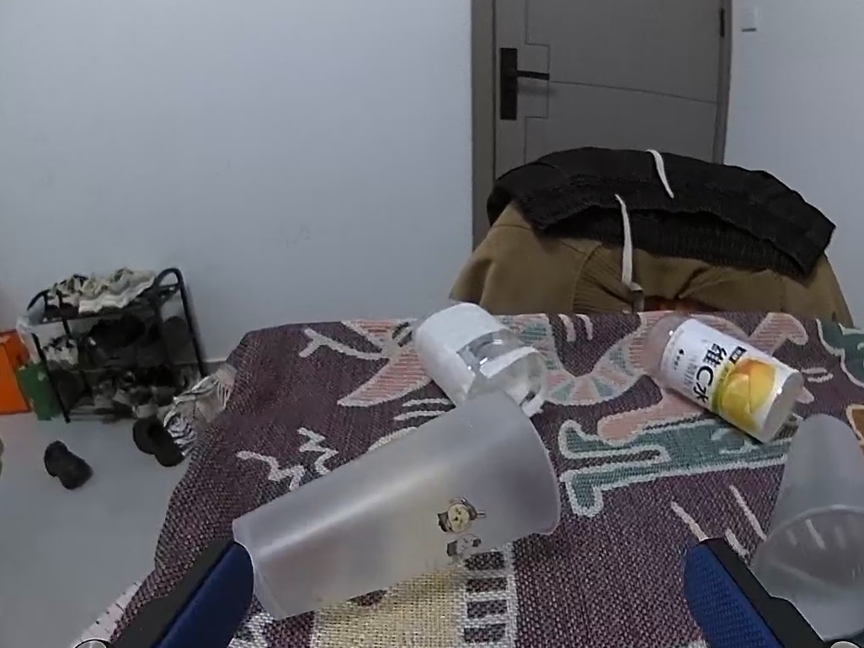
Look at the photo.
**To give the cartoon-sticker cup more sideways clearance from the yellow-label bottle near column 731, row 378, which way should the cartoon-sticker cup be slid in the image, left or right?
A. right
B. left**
B. left

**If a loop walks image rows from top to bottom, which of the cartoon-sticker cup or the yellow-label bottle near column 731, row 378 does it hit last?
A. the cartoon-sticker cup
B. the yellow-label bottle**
A. the cartoon-sticker cup

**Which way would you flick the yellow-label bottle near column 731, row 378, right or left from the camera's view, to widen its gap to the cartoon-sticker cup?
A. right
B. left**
A. right

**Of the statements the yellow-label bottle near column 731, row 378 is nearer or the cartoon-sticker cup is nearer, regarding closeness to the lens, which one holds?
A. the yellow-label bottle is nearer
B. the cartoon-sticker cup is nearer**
B. the cartoon-sticker cup is nearer

